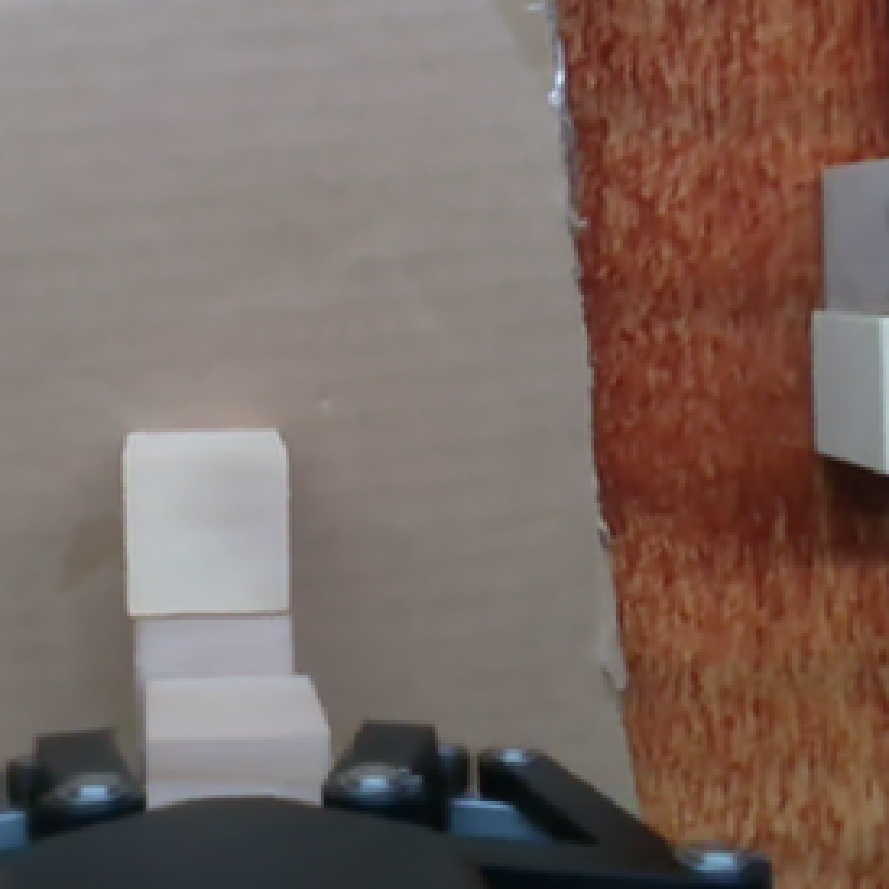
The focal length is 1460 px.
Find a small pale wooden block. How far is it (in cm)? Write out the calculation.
Location: (202, 475)
Opposite edges: (206, 433), (206, 614)
Span in the image = 614 - 433 = 181 px
True span ≈ 3.3 cm
Depth = focal length × true span / span in the image = 1460 × 3.3 / 181 = 26.6 cm
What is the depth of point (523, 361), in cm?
29.9
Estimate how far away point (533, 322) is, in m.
0.299
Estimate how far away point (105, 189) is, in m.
0.289
